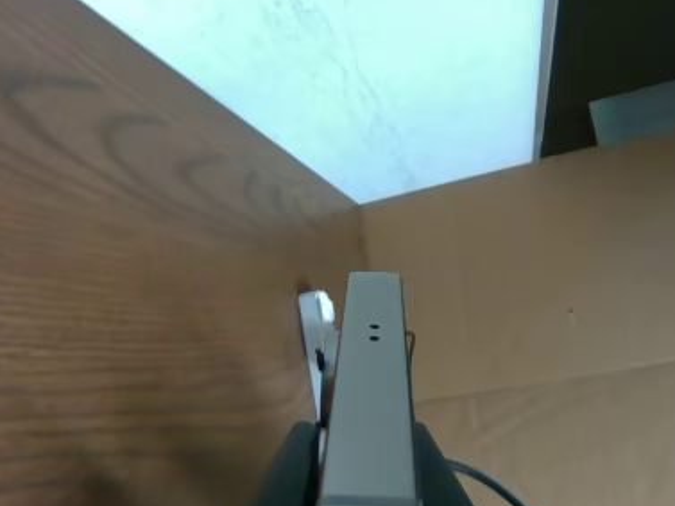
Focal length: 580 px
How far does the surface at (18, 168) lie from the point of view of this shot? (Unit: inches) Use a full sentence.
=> The camera sees the surface at (18, 168) at a depth of 14.0 inches.
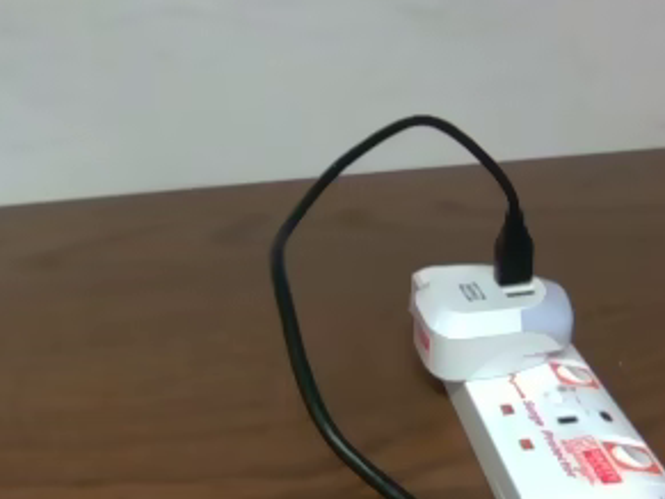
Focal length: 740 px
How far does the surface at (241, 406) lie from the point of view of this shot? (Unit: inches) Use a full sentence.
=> The camera sees the surface at (241, 406) at a depth of 14.4 inches.
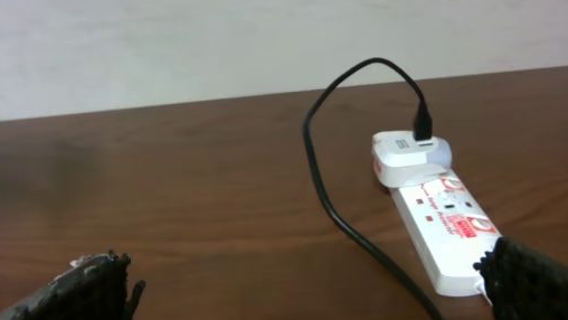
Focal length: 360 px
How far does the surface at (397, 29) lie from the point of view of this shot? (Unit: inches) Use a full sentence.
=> The camera sees the surface at (397, 29) at a depth of 22.0 inches.
